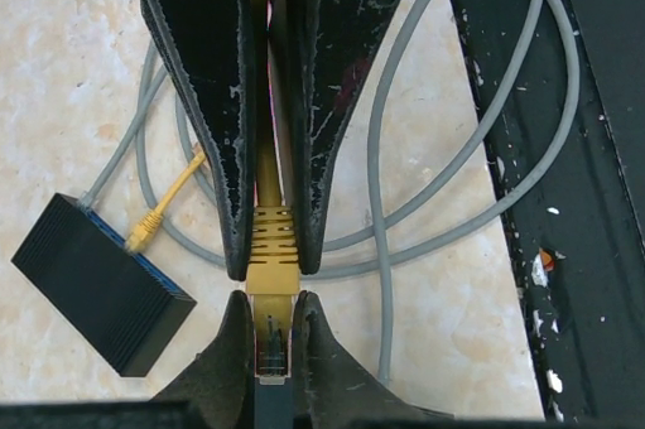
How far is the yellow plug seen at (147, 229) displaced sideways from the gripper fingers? left by 9.5cm
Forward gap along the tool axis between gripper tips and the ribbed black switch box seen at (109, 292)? 13.3cm
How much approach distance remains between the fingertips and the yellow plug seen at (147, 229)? 17.4cm
